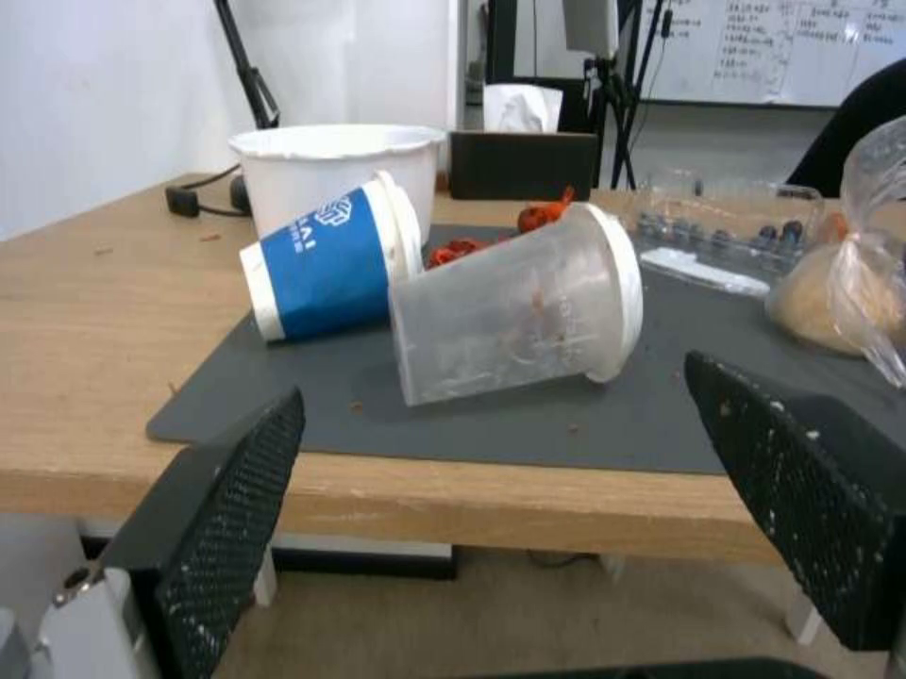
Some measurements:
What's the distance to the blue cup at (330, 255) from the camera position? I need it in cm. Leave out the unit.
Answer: 33.3
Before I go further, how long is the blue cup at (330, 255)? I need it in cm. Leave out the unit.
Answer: 12.9
